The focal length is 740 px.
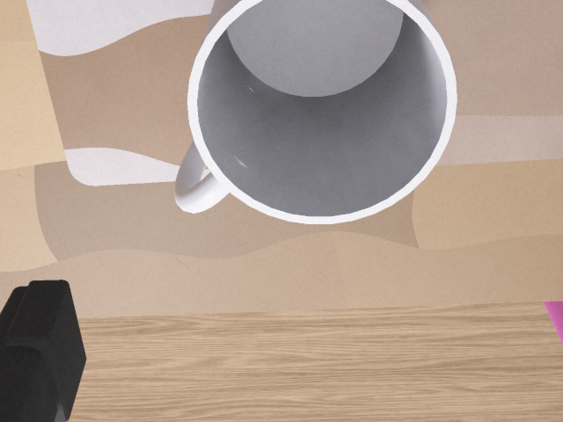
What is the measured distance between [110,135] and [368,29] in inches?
5.19

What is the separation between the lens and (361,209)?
0.249 meters

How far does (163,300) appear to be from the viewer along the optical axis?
1.338ft

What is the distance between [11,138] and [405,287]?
217mm

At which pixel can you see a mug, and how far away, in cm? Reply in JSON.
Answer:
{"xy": [316, 107], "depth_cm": 32.9}

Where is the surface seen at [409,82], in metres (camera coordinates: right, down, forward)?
(0.050, -0.050, 0.287)

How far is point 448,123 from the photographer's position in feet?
0.760

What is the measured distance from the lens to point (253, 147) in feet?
0.910

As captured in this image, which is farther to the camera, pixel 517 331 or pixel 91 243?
pixel 517 331

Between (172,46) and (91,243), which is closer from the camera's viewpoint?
(172,46)

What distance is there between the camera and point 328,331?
1.292 meters

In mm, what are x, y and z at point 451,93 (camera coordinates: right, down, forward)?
(52, -36, 226)

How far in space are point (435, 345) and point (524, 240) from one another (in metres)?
0.960

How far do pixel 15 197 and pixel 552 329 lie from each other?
111.4 centimetres

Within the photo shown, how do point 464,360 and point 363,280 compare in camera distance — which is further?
point 464,360

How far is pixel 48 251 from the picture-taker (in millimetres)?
392

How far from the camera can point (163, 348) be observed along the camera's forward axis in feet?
4.322

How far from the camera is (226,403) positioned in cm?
138.7
